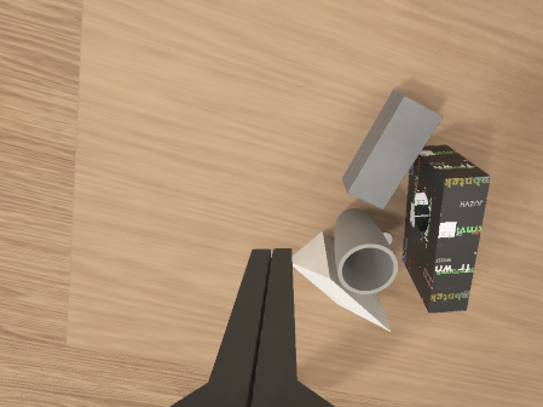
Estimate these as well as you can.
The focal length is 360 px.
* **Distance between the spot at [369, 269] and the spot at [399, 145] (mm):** 131
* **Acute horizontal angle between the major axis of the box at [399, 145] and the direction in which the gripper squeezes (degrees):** 62
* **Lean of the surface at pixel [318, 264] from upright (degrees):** 0
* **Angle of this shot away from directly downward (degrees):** 25
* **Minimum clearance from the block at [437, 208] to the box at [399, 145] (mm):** 7
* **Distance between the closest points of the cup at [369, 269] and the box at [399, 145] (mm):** 18
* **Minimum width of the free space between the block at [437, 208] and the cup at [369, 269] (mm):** 33
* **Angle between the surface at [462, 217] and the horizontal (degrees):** 0
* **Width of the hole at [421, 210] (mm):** 44
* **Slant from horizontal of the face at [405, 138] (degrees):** 0
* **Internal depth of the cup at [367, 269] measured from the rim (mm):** 86
